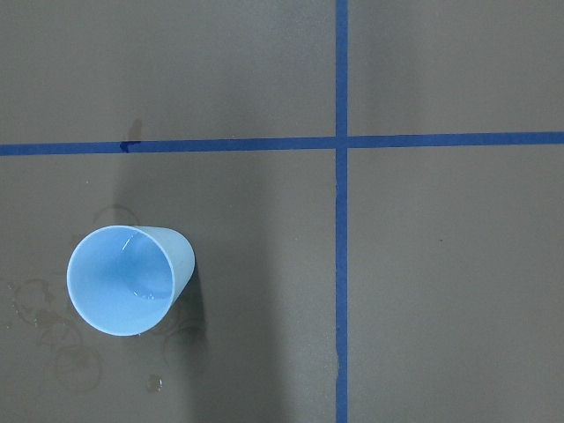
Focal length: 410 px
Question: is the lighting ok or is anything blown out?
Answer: The lighting is somewhat dim but usable, with soft shadows and nothing badly blown out.

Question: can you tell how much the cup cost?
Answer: No, the price can't be determined from the photo.

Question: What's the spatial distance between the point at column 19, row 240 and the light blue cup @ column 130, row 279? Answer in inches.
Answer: Roughly 4.6 inches

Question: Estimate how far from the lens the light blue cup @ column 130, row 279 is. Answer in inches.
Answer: Roughly 13.8 inches

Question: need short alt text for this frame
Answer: A light blue cup lying on its side on a grey surface marked with crossing blue lines.

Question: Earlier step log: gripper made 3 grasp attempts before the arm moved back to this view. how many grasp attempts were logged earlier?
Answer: 3 attempts

